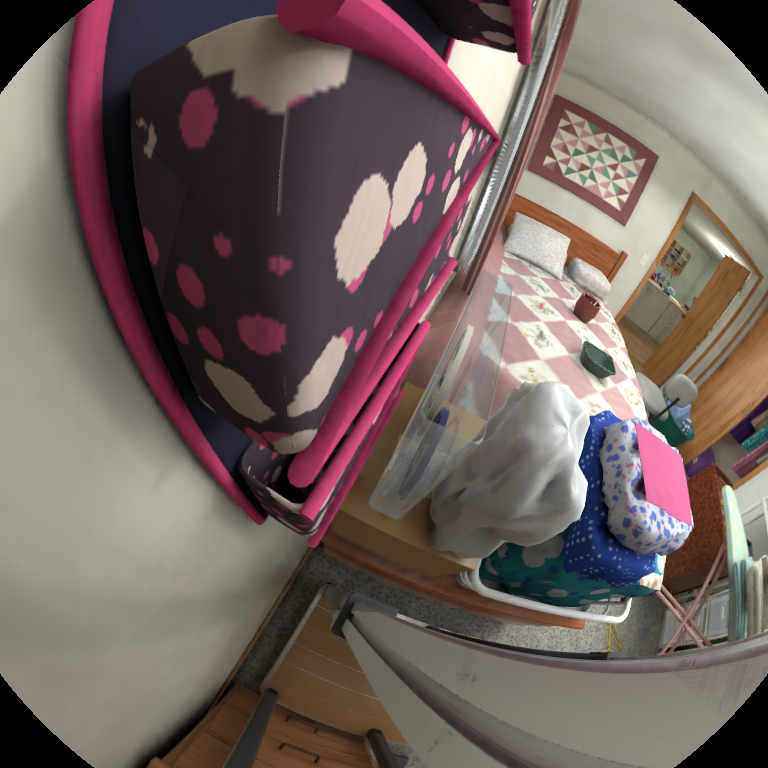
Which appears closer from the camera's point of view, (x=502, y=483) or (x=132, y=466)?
(x=132, y=466)

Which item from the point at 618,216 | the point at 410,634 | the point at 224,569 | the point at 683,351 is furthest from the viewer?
the point at 683,351

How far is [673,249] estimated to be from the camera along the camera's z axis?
402.7 cm

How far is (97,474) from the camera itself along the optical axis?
0.270ft

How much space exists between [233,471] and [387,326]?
0.17m

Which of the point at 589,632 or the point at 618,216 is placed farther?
the point at 618,216

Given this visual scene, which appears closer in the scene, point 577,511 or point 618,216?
point 577,511

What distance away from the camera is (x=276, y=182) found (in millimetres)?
39

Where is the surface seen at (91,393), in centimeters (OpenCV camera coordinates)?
(-11.5, 0.4, 7.2)

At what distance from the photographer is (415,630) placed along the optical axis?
8.6 cm

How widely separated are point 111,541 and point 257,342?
16.0 centimetres

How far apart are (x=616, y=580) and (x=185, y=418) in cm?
69.5

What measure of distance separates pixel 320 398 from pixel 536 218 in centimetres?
271.8

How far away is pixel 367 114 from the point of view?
40 millimetres

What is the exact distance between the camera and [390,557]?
0.64 metres

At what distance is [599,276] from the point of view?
69.02 inches

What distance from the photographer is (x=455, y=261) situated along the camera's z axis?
0.909 feet

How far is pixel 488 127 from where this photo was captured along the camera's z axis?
0.377 feet

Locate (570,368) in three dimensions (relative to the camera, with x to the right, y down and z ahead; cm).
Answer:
(79.4, -6.6, 105.9)

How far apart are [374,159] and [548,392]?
14.29 inches

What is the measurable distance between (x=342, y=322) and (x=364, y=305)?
1.6 cm

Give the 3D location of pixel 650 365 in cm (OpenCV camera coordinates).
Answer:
(359.4, -24.9, 273.9)

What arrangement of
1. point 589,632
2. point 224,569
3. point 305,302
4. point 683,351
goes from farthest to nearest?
point 683,351, point 589,632, point 224,569, point 305,302
